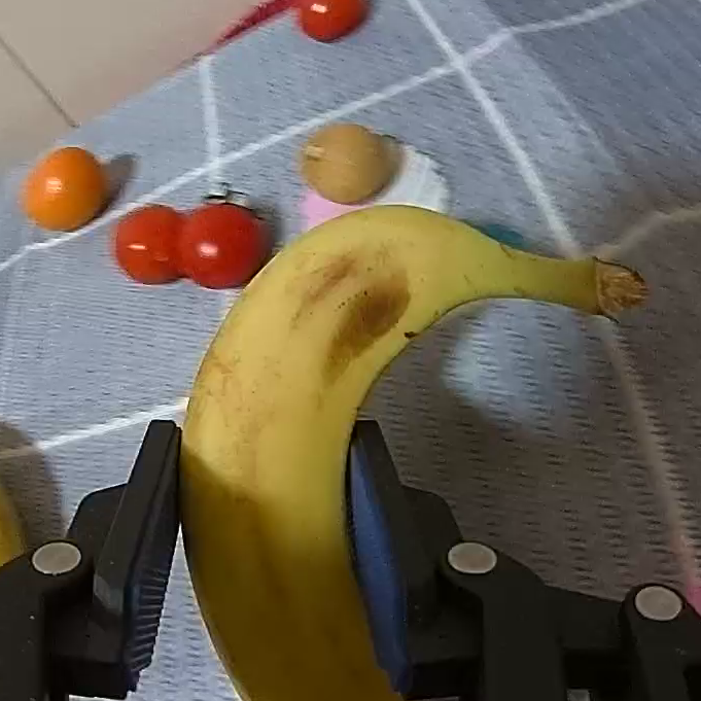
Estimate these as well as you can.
Q: If this image were rotated a full 360 degrees, on which side of the red tomato located at <146, 239> would the small brownish round fruit located at <346, 165> be, right or left?
a: left
b: right
A: b
Q: Packing a shelf left to right in the order shown in the photo, does the small brownish round fruit located at <346, 165> go in before or after the red tomato located at <146, 239>?
a: before
b: after
A: b
